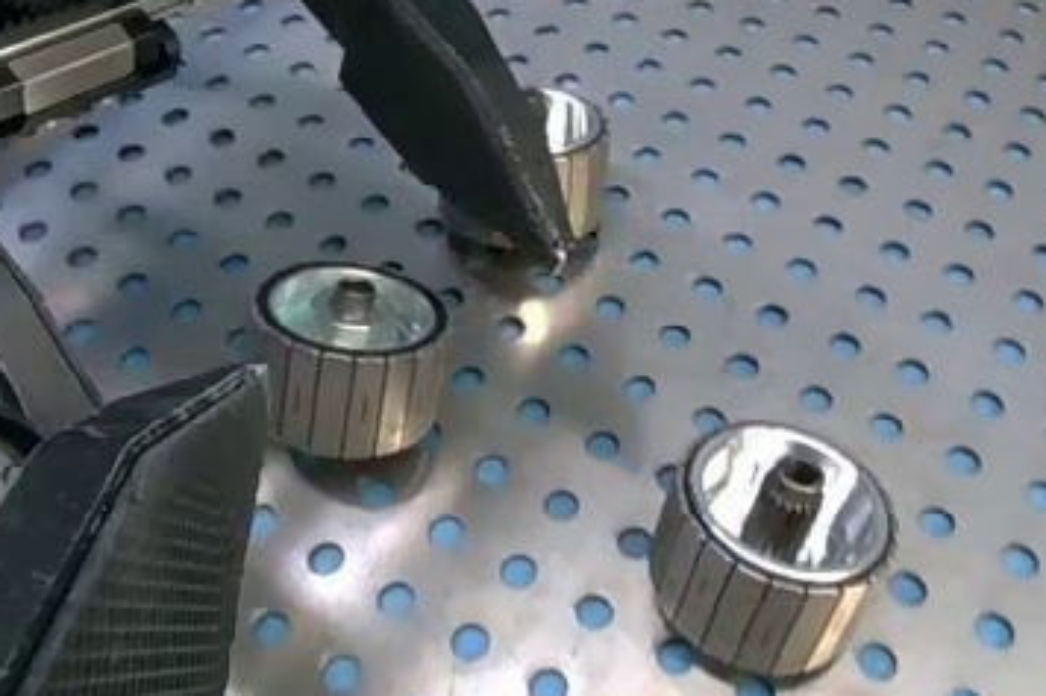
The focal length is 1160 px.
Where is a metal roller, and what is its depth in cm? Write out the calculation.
Position in the image: (351, 330)
Endpoints: (265, 362), (442, 362)
Size in the image = 442 - 265 = 177 px
True size ≈ 3.0 cm
Distance from the camera = focal length * true size / size in the image = 1160 * 3.0 / 177 = 19.7 cm
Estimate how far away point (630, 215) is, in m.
0.262
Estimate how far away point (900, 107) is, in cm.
29.2
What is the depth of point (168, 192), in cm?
26.5
